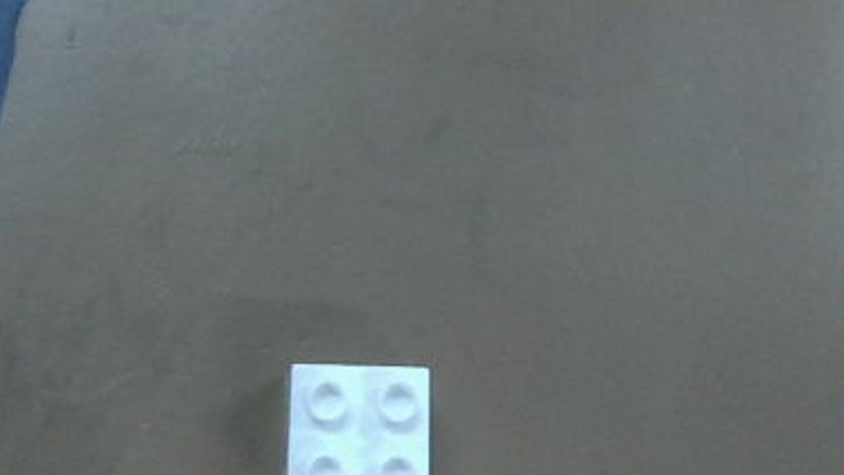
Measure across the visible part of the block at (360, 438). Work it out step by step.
Physical size ≈ 3.1 cm
Opposite edges: (289, 436), (429, 440)
Apparent size = √((429 - 289)² + (440 - 436)²) = 140 px
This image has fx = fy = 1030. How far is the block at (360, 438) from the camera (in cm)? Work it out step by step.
Depth = focal length × physical size / apparent size = 1030 × 3.1 / 140 = 22.8 cm
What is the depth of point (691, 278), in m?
0.27
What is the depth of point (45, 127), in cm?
25.8
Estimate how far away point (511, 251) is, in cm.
26.6
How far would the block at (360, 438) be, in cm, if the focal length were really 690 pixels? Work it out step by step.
Depth = focal length × physical size / apparent size = 690 × 3.1 / 140 = 15.3 cm
